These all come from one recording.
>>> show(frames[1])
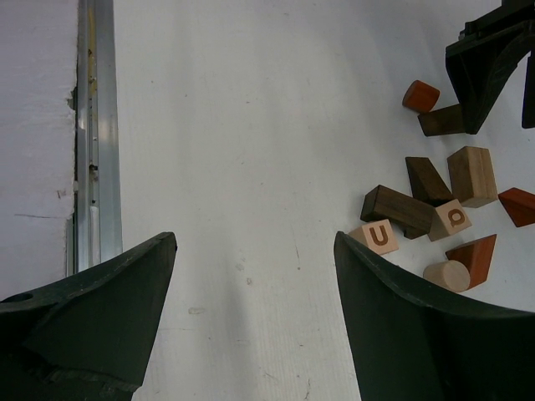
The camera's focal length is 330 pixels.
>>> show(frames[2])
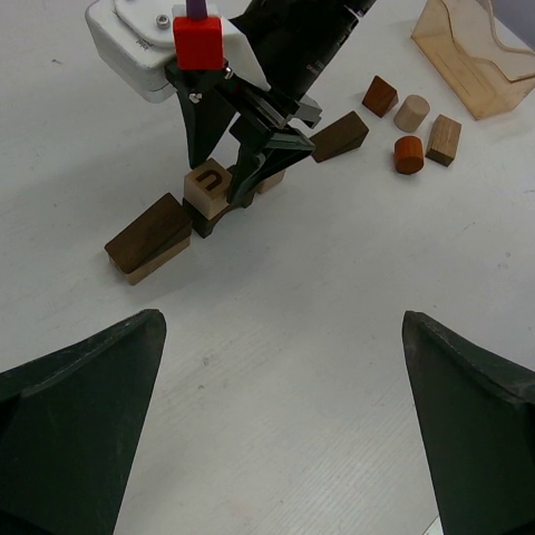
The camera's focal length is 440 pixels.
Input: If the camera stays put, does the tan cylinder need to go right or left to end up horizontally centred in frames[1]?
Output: left
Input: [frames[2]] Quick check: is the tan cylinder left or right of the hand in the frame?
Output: right
